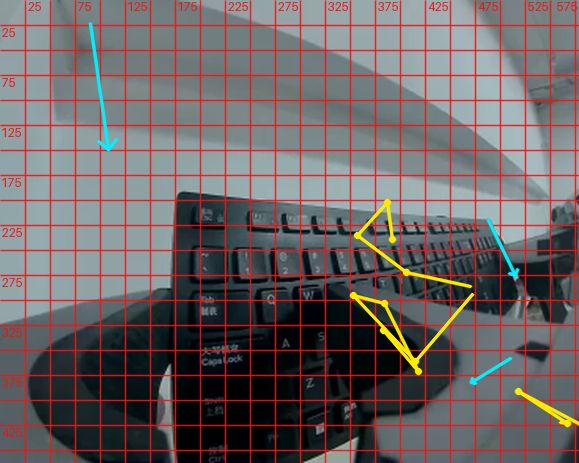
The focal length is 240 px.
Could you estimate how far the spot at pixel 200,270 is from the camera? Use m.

0.103 metres.

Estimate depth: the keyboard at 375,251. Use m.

0.144 metres.

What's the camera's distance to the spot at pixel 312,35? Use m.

0.417 metres.

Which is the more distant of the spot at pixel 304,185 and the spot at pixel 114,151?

The spot at pixel 304,185.

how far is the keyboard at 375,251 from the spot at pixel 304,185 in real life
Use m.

0.379 metres.

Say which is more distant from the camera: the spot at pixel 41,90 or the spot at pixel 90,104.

The spot at pixel 90,104.

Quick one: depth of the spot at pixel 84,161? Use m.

0.281 metres.

